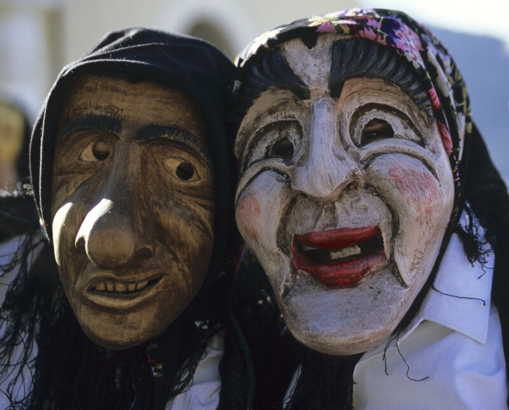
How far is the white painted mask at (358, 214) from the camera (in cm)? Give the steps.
Opposite edges: (344, 35), (344, 355)
Actual size ≈ 24.8 cm
Size in pixels = 355 − 35 = 320 px
Focal length ≈ 1120 px
Depth = focal length × actual size ÷ size in pixels = 1120 × 24.8 ÷ 320 = 86.8 cm
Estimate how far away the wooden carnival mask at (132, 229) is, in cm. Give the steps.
Opposite edges: (129, 81), (129, 348)
Actual size ≈ 22.0 cm
Size in pixels = 348 − 81 = 267 px
Depth = focal length × actual size ÷ size in pixels = 1120 × 22.0 ÷ 267 = 92.3 cm
